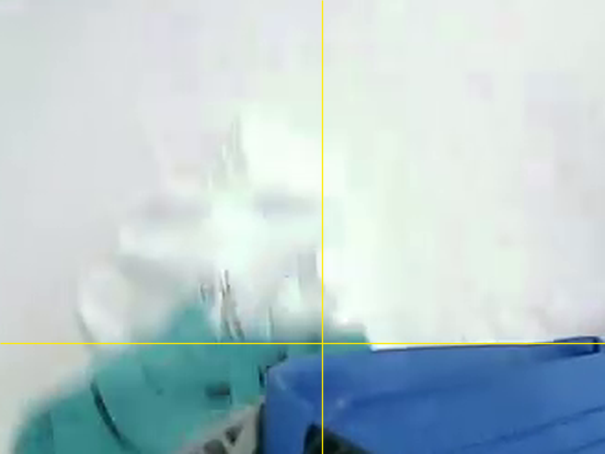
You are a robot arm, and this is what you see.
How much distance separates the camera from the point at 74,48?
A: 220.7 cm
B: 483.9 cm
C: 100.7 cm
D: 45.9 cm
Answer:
D
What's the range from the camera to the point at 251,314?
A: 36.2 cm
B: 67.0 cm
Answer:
A
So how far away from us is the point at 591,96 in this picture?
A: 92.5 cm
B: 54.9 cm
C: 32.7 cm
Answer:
C
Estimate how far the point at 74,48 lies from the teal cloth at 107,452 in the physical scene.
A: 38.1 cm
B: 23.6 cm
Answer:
B
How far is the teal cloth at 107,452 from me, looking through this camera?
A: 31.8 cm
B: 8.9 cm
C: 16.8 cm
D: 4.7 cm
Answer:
A
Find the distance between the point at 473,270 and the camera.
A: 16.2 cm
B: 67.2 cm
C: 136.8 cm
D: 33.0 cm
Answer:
D
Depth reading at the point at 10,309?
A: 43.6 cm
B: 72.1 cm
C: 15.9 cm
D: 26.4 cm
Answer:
A
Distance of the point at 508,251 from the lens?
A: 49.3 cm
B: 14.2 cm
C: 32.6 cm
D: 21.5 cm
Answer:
C
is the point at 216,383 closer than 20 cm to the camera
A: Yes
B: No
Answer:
B
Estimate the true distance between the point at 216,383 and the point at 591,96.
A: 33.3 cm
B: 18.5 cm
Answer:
B
